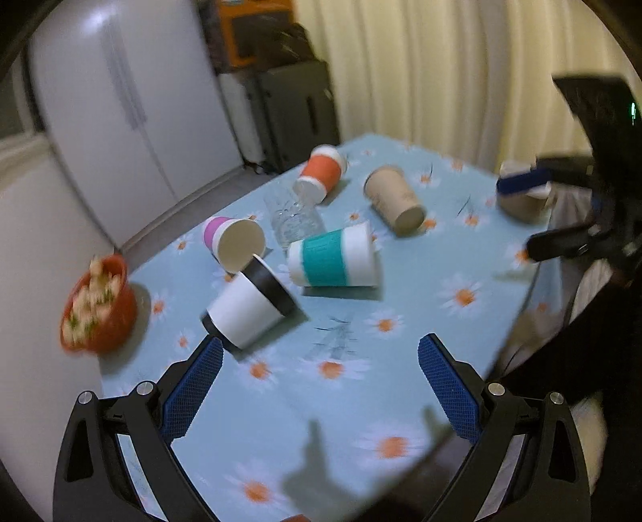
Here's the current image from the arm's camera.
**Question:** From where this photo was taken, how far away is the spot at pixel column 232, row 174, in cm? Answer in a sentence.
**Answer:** Measured from the camera, the spot at pixel column 232, row 174 is 153.1cm away.

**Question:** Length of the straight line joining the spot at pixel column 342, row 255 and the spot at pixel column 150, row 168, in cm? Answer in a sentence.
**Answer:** The distance from the spot at pixel column 342, row 255 to the spot at pixel column 150, row 168 is 146.3cm.

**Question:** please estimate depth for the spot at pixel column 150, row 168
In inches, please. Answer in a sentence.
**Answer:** The spot at pixel column 150, row 168 appears at a camera distance of 43.8in.

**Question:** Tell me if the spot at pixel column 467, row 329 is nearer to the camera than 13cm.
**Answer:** no

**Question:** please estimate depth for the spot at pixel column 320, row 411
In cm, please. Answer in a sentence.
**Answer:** The depth of the spot at pixel column 320, row 411 is 20.7cm.

